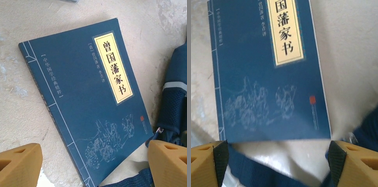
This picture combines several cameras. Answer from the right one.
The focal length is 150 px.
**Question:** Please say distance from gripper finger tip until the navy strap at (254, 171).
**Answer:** About 2.4 in.

